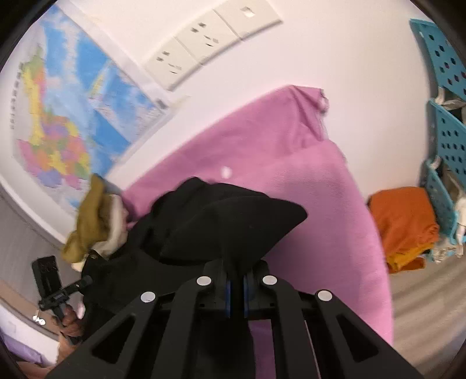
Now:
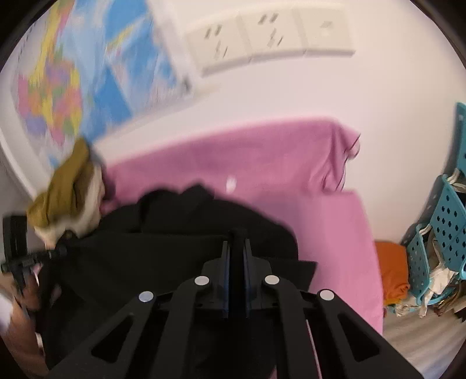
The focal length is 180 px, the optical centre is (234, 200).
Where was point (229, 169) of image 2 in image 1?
[221, 160]
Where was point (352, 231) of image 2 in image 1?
[327, 174]
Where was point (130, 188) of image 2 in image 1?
[147, 202]
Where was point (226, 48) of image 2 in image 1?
[178, 64]
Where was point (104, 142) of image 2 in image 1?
[114, 172]
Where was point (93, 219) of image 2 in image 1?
[121, 237]
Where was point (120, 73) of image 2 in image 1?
[107, 113]
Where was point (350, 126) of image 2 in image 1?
[308, 86]
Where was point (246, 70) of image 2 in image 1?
[201, 75]
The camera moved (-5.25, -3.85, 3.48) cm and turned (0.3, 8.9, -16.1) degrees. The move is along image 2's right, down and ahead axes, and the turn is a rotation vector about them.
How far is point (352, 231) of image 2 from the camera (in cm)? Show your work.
Same point in image 1: (327, 174)
Lens distortion: too large to triangulate
Estimated depth ≈ 17.3 cm
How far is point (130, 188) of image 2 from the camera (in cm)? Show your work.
Same point in image 1: (147, 202)
Lens distortion: too large to triangulate
Estimated depth ≈ 40.3 cm
